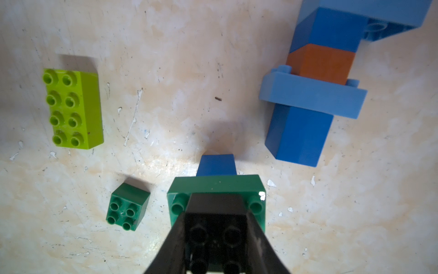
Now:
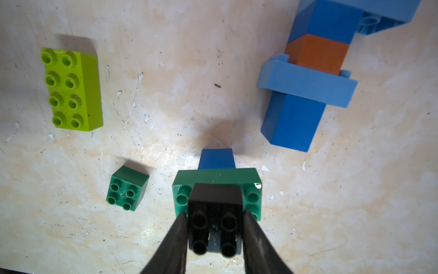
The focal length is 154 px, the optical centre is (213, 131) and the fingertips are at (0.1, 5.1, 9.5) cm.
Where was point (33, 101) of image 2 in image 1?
[36, 120]
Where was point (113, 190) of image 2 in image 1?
[113, 209]
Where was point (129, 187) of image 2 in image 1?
[129, 206]
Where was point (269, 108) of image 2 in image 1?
[273, 121]
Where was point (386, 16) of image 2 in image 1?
[393, 22]
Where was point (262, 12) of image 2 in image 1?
[261, 23]
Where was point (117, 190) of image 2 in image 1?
[116, 209]
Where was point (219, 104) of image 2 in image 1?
[220, 118]
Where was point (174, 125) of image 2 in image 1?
[175, 139]
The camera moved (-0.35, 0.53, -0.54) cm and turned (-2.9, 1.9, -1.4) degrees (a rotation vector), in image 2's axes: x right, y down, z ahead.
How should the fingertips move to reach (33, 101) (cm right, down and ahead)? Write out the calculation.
In image 1: (36, 120)
Lens distortion: small
With the camera's turn undone = (36, 120) rotated by (2.9, -1.9, 1.4) degrees = (23, 107)
Disparity in x = 23 - 33 = -10 px
Pixels from centre = 23 - 213 = -190 px
Depth = (focal length * move right - pixels from centre * move ahead) / disparity = (154 * (-0.35) - (-190) * (-0.54)) / (-10) = (-53.9 - 102.6) / (-10) = -156.5 / (-10) = 15.7 cm
Right of the camera ≈ -18.5 cm
Down from the camera ≈ -2.9 cm
Offset = (right, down, depth) - fingertips = (-18.5, -2.9, 15.7) - (0.1, 5.1, 9.5) = (-18.6, -8.0, 6.2) cm
If I closed now, would that point be between the fingertips? no
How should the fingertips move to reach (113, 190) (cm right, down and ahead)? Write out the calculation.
In image 1: (113, 209)
Lens distortion: small
With the camera's turn undone = (113, 209) rotated by (2.9, -1.9, 1.4) degrees = (106, 199)
Disparity in y = 199 - 190 = 9 px, too small to triangulate
Depth by eye ≈ 15.3 cm
Right of the camera ≈ -10.0 cm
Down from the camera ≈ 5.5 cm
Offset = (right, down, depth) - fingertips = (-10.0, 5.5, 15.3) - (0.1, 5.1, 9.5) = (-10.1, 0.4, 5.8) cm
If I closed now, would that point be between the fingertips? no
